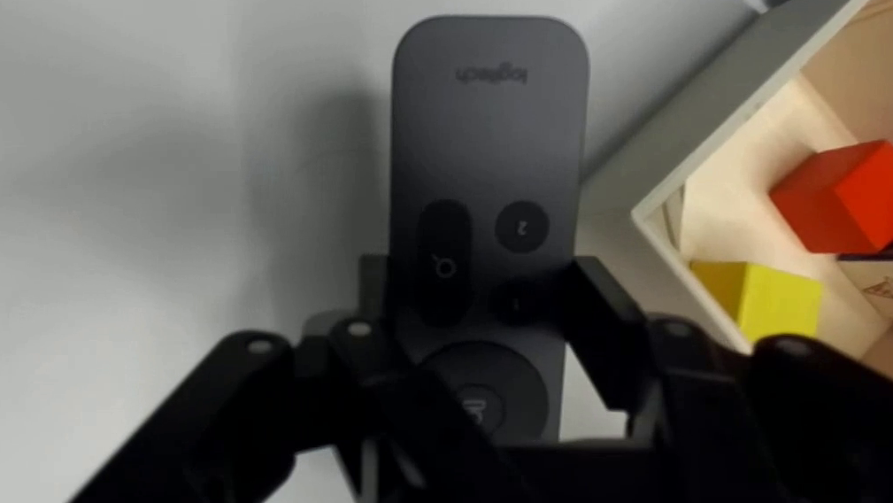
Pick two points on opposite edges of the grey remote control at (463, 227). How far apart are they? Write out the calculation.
True size ≈ 4.5 cm
Opposite edges: (390, 223), (573, 233)
Size in pixels = √((573 − 390)² + (233 − 223)²) = 183 px
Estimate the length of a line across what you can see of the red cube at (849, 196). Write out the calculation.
True size ≈ 4.1 cm
Opposite edges: (818, 153), (885, 246)
Size in pixels = √((885 − 818)² + (246 − 153)²) = 115 px
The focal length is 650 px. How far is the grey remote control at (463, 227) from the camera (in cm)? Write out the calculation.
Distance = focal length × true size / size in pixels = 650 × 4.5 / 183 = 16.0 cm
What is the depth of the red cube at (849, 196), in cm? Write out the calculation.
Distance = focal length × true size / size in pixels = 650 × 4.1 / 115 = 23.2 cm
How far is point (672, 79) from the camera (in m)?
0.25
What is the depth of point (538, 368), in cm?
16.6
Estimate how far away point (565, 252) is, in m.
0.16
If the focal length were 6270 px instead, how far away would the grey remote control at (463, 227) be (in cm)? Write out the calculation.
Distance = focal length × true size / size in pixels = 6270 × 4.5 / 183 = 154.2 cm
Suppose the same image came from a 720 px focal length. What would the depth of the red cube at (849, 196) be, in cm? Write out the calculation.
Distance = focal length × true size / size in pixels = 720 × 4.1 / 115 = 25.7 cm
